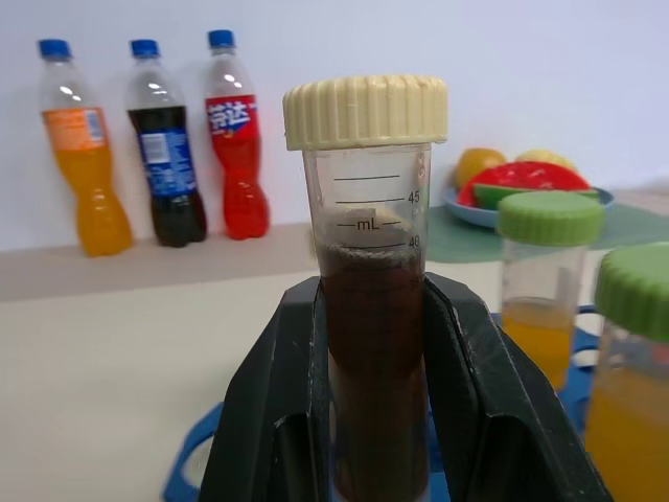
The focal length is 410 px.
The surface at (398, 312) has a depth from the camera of 8.8cm.
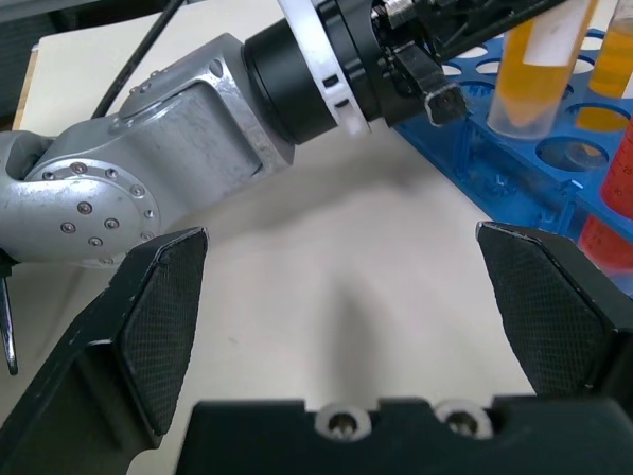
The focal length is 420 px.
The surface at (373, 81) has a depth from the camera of 14.7cm.
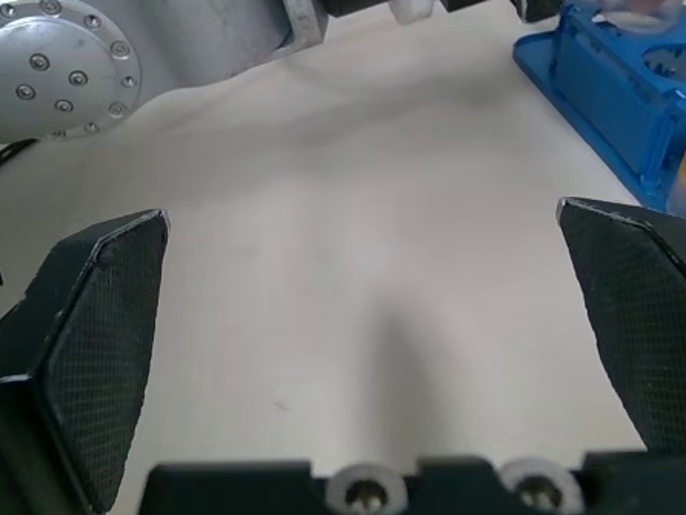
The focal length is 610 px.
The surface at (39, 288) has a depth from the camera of 7.0cm.
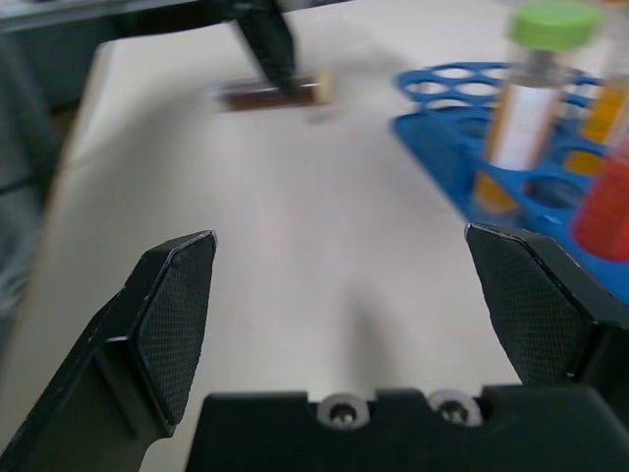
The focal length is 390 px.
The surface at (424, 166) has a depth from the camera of 28.0cm.
